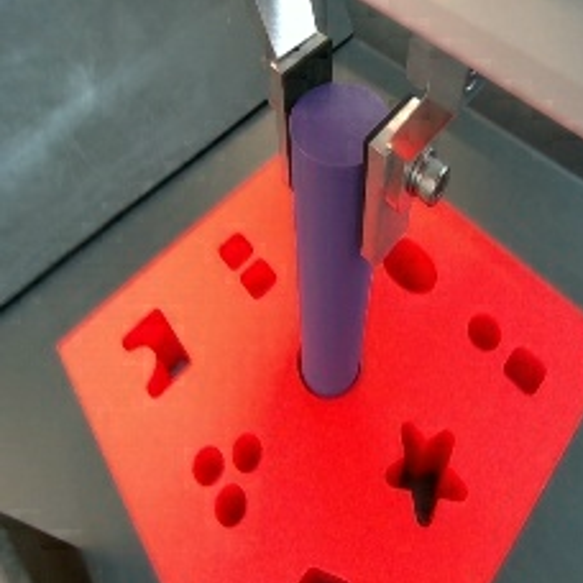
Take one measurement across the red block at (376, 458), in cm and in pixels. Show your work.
True size: about 22.9 cm
Endpoints: (144, 272), (503, 559)
Apparent size = sqrt((503 - 144)^2 + (559 - 272)^2) = 460 px
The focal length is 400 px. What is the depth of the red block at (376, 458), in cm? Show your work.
Distance = focal length * true size / apparent size = 400 * 22.9 / 460 = 19.9 cm
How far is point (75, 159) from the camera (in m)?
0.34
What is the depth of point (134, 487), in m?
0.19
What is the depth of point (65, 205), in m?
0.33
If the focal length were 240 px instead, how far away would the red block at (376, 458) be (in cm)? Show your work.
Distance = focal length * true size / apparent size = 240 * 22.9 / 460 = 11.9 cm
